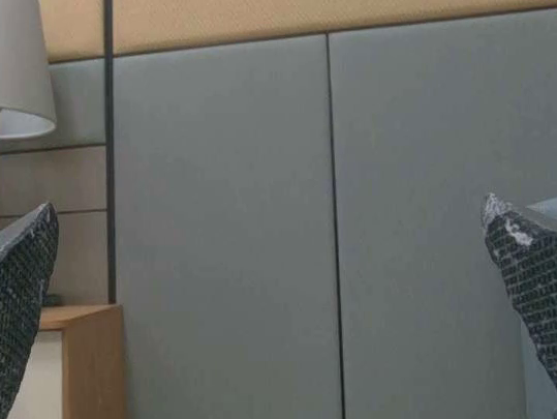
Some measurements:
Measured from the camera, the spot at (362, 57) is 47 in away.
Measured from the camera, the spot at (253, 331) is 47 in away.
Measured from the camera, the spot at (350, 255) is 47 in away.
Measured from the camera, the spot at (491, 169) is 46 in away.
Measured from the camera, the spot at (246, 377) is 47 in away.
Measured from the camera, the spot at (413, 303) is 47 in away.
